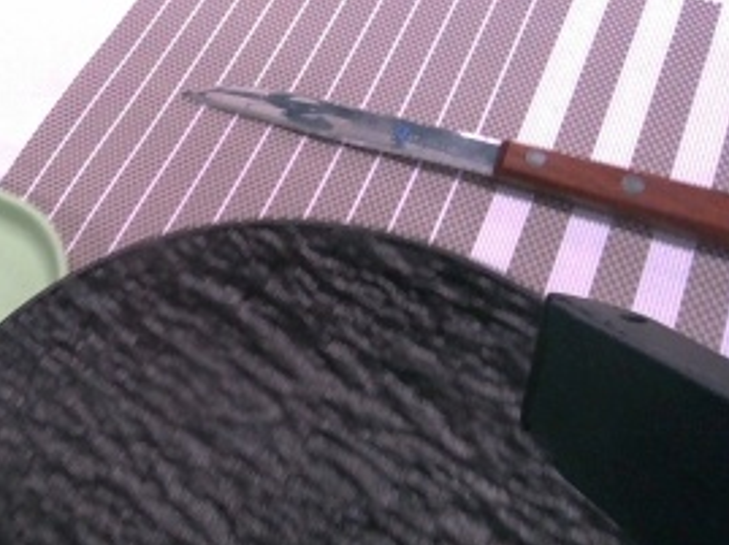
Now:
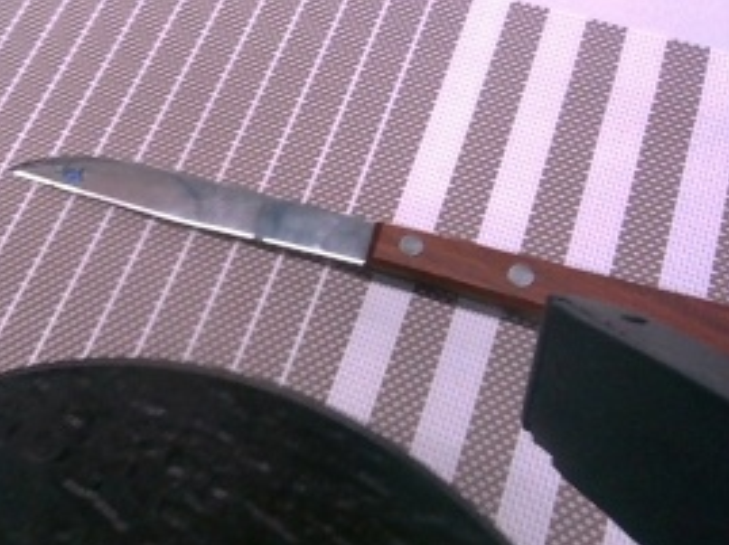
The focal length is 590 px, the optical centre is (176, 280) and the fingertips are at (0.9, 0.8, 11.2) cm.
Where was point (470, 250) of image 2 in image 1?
[586, 164]
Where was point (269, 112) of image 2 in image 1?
[403, 60]
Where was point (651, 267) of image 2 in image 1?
out of view
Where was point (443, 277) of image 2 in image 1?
[563, 185]
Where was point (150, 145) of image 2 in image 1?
[302, 80]
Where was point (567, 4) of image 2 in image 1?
out of view
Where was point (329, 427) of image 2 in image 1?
[477, 278]
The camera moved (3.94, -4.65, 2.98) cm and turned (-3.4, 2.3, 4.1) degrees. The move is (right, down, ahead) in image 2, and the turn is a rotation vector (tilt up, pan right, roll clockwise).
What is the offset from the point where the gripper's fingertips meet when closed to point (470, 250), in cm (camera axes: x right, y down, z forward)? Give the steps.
Same point in image 1: (586, 164)
Lens distortion: small
Corrected for the turn = (586, 164) rotated by (3.4, -2.3, -4.1) degrees = (547, 103)
Disparity in y = 103 − 250 = -147 px
Pixels from centre = 103 − 280 = -177 px
Depth = (focal length × move down − pixels from centre × move ahead) ÷ disparity = (590 × (-4.65) − (-177) × 2.98) ÷ (-147) = (-2743.5 − (-527.46)) ÷ (-147) = -2216.04 ÷ (-147) = 15.1 cm
Right of the camera = (x − centre x) × depth ÷ focal length = (470 − 176) × 15.1 ÷ 590 = 7.5 cm
Down from the camera = (y − centre y) × depth ÷ focal length = (250 − 280) × 15.1 ÷ 590 = -0.8 cm
Offset = (right, down, depth) − fingertips = (7.5, -0.8, 15.1) − (0.9, 0.8, 11.2) = (6.6, -1.6, 3.9) cm
Between the fingers? no
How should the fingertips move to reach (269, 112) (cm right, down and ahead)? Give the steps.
Same point in image 1: (403, 60)
Lens distortion: small
Corrected for the turn = (403, 60) rotated by (3.4, -2.3, -4.1) degrees = (364, 7)
Disparity in y = 7 − 112 = -105 px
Pixels from centre = 7 − 280 = -273 px
Depth = (focal length × move down − pixels from centre × move ahead) ÷ disparity = (590 × (-4.65) − (-273) × 2.98) ÷ (-105) = (-2743.5 − (-813.54)) ÷ (-105) = -1929.96 ÷ (-105) = 18.4 cm
Right of the camera = (x − centre x) × depth ÷ focal length = (269 − 176) × 18.4 ÷ 590 = 2.9 cm
Down from the camera = (y − centre y) × depth ÷ focal length = (112 − 280) × 18.4 ÷ 590 = -5.2 cm
Offset = (right, down, depth) − fingertips = (2.9, -5.2, 18.4) − (0.9, 0.8, 11.2) = (2.0, -6.0, 7.2) cm
Between the fingers? no
